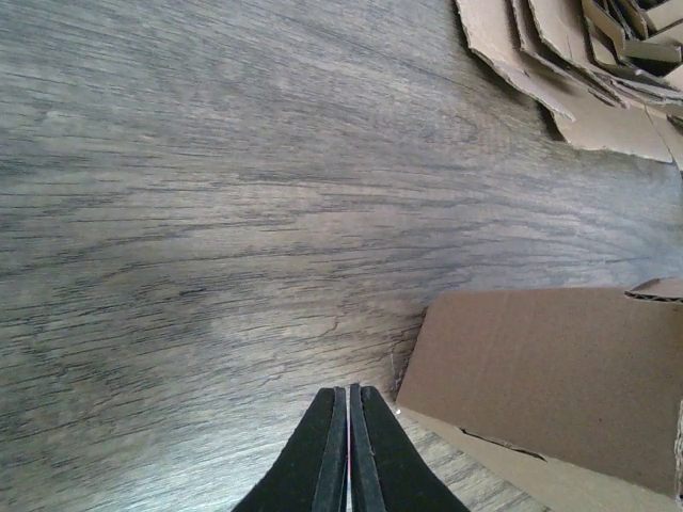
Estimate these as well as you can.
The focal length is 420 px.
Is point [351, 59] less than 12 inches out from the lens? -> Yes.
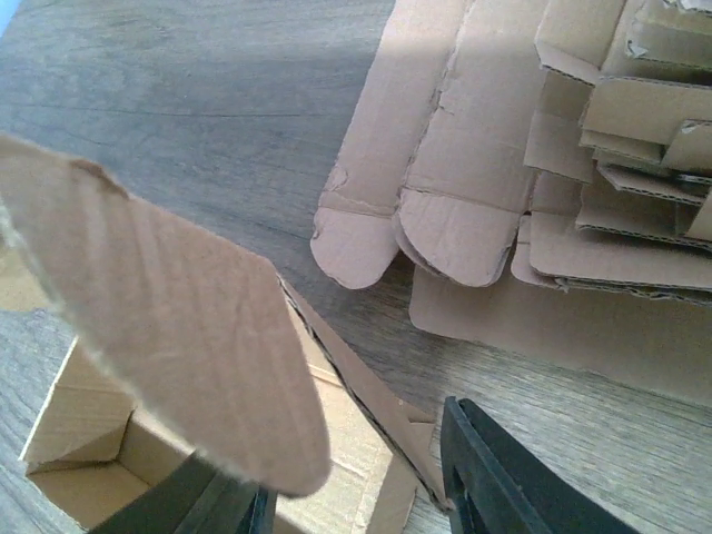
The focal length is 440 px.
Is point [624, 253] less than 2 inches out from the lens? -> No.
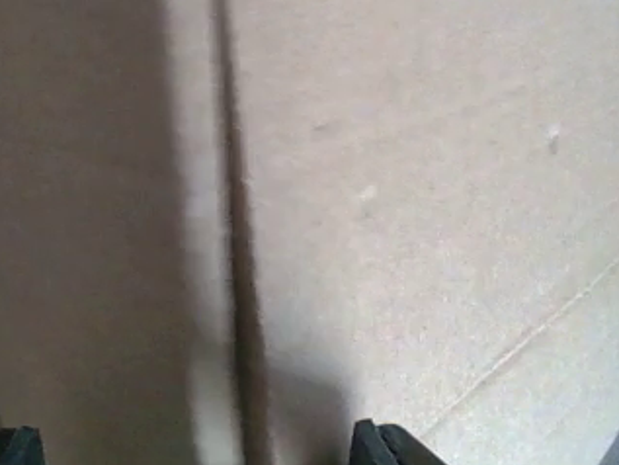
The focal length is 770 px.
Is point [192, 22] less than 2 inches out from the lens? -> No.
